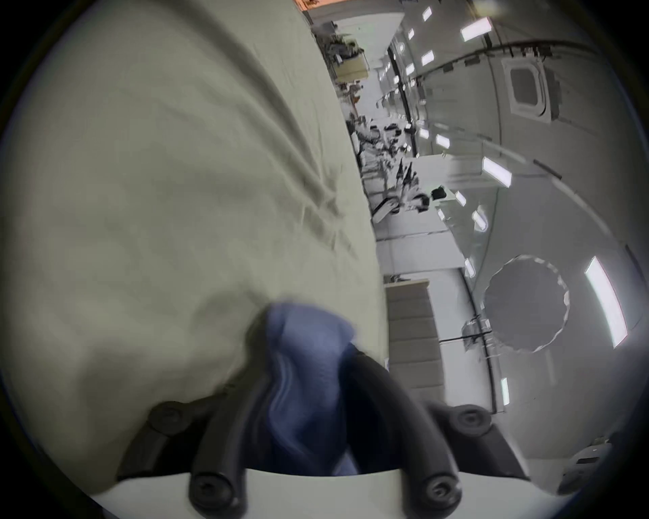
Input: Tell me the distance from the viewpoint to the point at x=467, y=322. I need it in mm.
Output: ~5660 millimetres
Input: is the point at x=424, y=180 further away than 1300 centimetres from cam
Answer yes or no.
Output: no
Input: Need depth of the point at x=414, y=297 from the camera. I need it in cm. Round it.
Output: ~132 centimetres
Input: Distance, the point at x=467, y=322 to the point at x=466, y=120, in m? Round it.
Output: ~7.81 metres
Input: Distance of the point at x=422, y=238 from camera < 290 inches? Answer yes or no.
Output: yes
